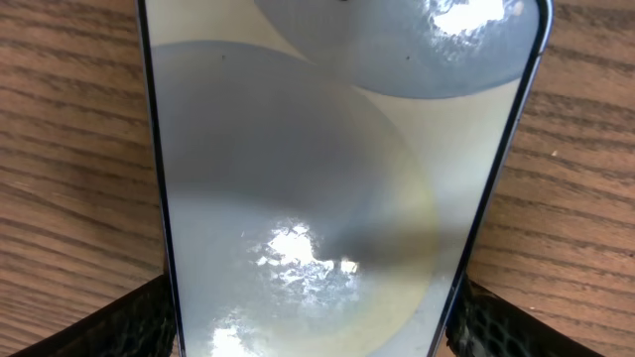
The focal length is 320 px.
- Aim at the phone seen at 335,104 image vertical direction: Up.
